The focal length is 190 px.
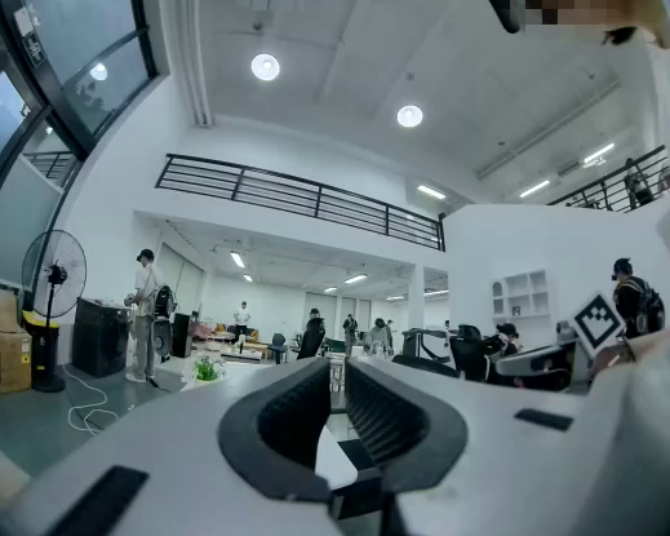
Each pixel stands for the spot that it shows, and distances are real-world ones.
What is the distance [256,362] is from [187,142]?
4.523 m

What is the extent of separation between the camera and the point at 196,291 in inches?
235.22

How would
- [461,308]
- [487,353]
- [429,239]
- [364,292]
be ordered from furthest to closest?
1. [364,292]
2. [429,239]
3. [461,308]
4. [487,353]

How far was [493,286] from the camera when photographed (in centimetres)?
279.3

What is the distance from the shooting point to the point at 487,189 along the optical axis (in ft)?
18.031

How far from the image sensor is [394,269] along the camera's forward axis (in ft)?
15.861

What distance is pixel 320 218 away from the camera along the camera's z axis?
3.342m

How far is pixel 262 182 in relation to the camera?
334.5cm

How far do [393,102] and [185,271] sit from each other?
745.7 cm

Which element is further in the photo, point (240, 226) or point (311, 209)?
point (311, 209)

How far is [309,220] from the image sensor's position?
3.255m

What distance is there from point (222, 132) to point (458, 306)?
247.03 inches

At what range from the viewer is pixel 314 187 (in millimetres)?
3660

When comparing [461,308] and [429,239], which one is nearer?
[461,308]

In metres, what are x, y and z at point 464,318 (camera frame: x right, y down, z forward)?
(2.497, 0.997, 3.322)

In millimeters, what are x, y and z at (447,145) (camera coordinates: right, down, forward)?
(3337, -3594, 4645)

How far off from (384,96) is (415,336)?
5265mm

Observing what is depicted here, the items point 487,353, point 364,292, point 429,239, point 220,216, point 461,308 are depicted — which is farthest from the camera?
point 364,292

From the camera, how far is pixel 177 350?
3.657 meters

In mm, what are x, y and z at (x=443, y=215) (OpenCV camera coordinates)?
(2803, -1348, 4519)

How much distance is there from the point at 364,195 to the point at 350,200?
341 millimetres

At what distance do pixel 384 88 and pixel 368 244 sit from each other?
3800 millimetres

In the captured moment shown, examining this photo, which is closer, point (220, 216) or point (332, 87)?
point (220, 216)
